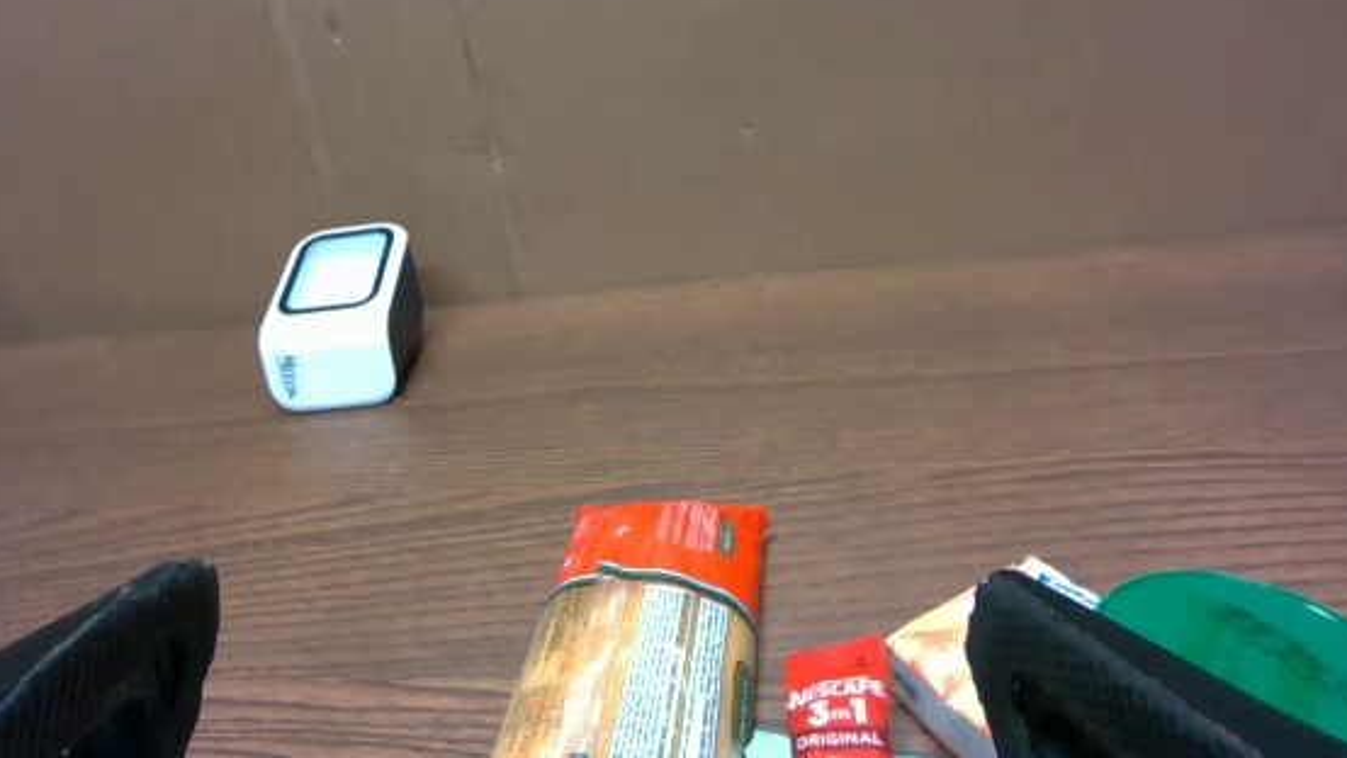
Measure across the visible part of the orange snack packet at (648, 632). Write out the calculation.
True size ≈ 8.0 cm
Edges: (540, 625), (755, 640)
Size in the image = sqrt((755 - 540)^2 + (640 - 625)^2) = 216 px
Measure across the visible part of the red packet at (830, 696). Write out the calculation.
True size ≈ 3.0 cm
Edges: (788, 696), (886, 696)
Size in the image = 886 - 788 = 98 px
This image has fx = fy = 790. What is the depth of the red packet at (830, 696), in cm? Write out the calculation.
Distance from the camera = focal length * true size / size in the image = 790 * 3.0 / 98 = 24.2 cm
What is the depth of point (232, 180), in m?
0.65
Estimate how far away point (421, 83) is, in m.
0.59
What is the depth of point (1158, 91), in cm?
52.2
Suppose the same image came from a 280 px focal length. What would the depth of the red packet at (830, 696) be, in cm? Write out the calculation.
Distance from the camera = focal length * true size / size in the image = 280 * 3.0 / 98 = 8.6 cm
